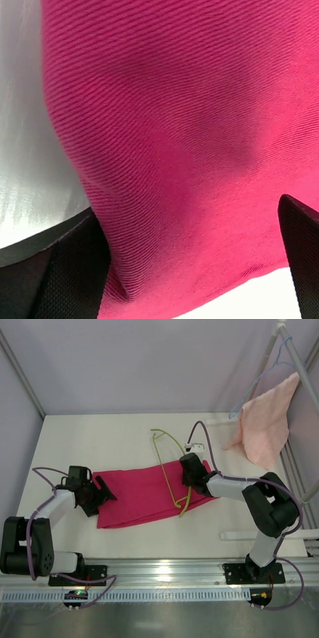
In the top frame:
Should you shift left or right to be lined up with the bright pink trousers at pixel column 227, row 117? right
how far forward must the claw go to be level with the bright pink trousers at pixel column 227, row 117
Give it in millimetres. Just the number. 13
